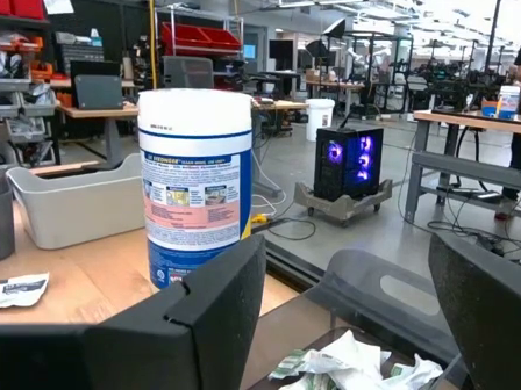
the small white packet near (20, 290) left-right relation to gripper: Left.
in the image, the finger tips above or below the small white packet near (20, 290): Above.
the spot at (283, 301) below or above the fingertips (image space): Below.
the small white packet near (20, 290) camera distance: 0.40 m.
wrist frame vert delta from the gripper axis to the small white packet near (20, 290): 0.19 m down.
